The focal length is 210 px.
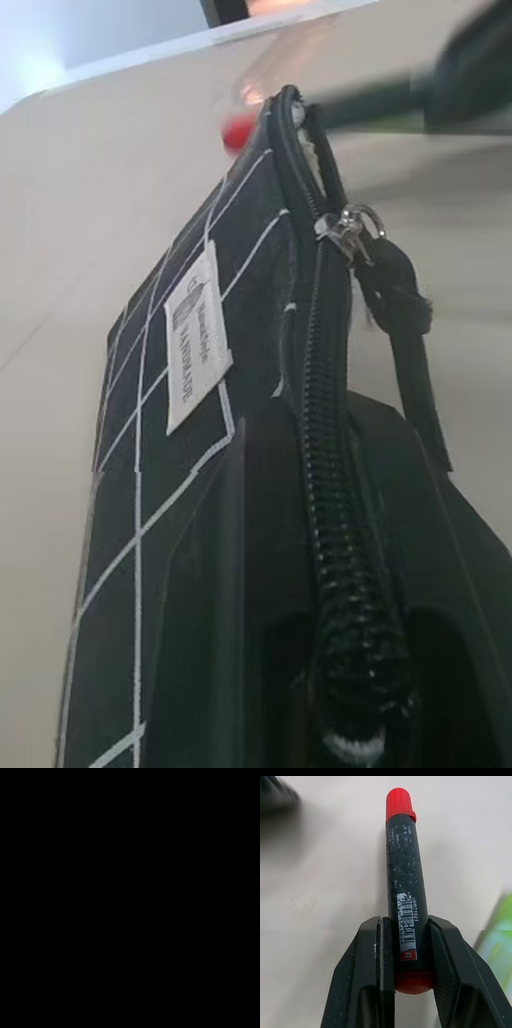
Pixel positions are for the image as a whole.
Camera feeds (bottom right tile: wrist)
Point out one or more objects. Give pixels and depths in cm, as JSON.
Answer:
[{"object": "red marker", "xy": [401, 865], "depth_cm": 9.8}]

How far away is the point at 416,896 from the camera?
3.49 inches

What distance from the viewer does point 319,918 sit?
5.15 inches

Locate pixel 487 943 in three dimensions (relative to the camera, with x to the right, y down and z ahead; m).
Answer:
(0.059, 0.024, 0.120)

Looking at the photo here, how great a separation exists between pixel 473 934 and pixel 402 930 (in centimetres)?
6.3

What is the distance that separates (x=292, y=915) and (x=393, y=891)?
76 millimetres

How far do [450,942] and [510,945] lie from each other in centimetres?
7.4

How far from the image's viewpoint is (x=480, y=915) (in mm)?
131

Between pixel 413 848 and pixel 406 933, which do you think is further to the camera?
pixel 413 848

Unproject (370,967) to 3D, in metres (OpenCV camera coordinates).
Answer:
(-0.005, 0.020, 0.061)

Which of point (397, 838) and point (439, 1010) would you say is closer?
point (439, 1010)

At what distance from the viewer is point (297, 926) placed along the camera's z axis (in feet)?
0.42

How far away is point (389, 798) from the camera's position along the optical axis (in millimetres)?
136

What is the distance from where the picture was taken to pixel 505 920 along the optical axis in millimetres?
130

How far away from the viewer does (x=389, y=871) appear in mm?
100

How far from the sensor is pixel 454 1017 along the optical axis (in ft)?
0.21
